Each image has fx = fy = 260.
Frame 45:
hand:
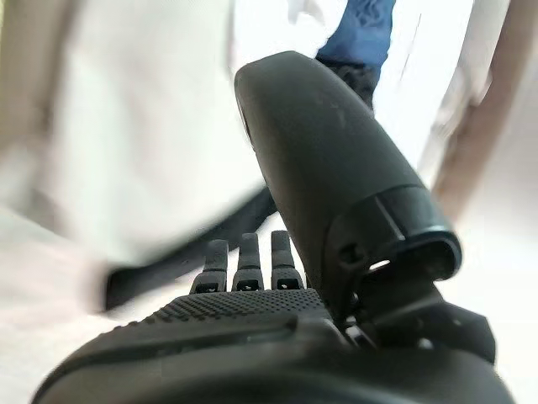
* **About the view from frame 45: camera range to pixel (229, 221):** 17.7 inches
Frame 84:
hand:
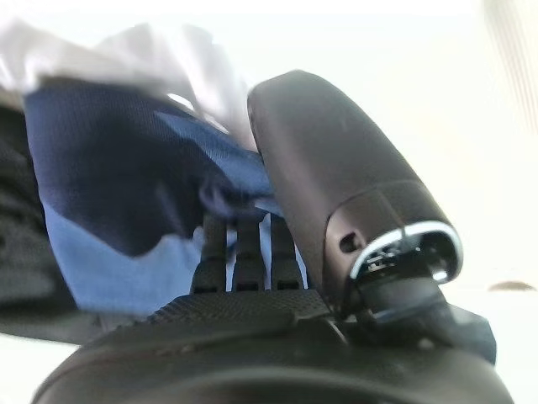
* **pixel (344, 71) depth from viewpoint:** 6.9 inches
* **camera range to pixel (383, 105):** 8.2 inches
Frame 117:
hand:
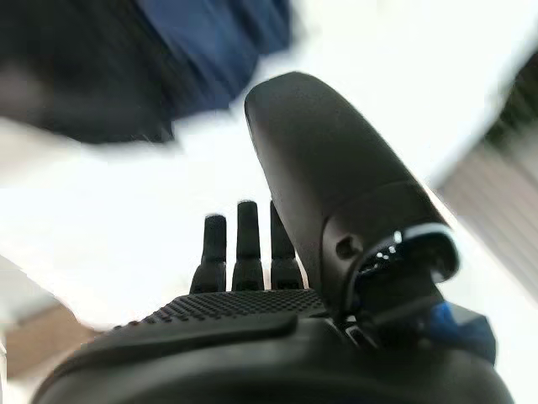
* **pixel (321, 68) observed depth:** 23.8 inches
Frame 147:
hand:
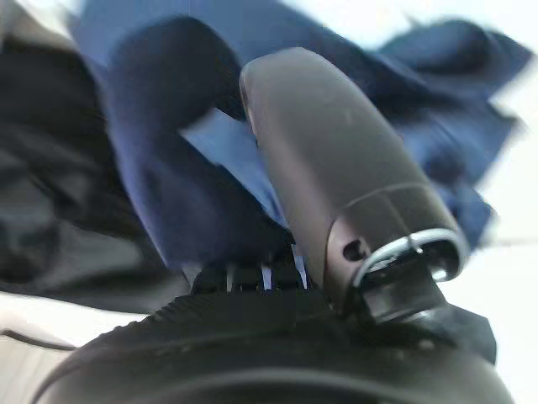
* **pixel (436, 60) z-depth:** 5.7 inches
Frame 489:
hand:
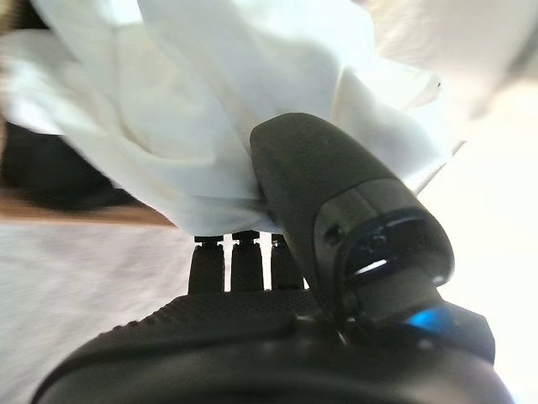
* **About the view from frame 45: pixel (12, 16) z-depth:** 15.0 inches
